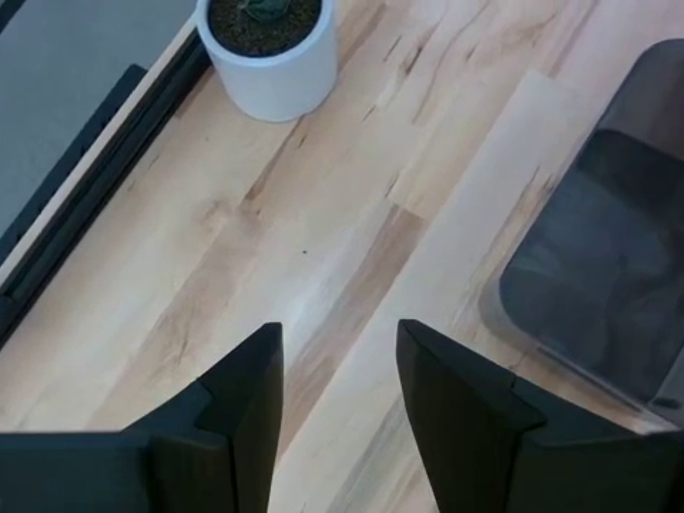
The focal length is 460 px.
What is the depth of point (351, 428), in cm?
31.3
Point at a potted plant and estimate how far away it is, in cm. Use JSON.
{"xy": [268, 37], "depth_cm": 31.2}
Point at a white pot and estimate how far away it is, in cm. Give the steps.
Position in the image: (281, 84)
Edges: (213, 61), (337, 61)
Span in pixels = 337 − 213 = 124 px
True span ≈ 9.4 cm
Distance = focal length × true span ÷ span in pixels = 460 × 9.4 ÷ 124 = 34.9 cm
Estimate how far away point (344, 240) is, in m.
0.35
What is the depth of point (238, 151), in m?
0.38
